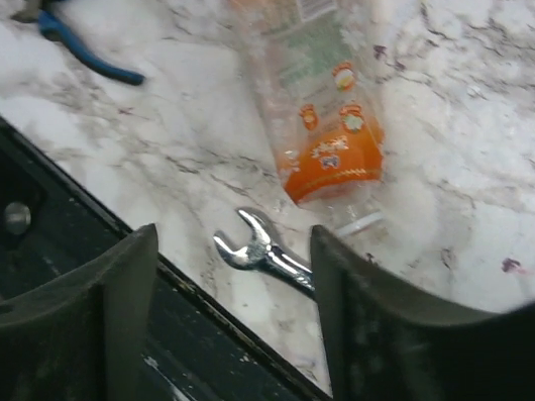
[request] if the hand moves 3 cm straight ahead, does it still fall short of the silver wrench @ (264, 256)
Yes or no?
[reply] yes
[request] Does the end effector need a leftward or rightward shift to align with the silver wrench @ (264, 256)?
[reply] right
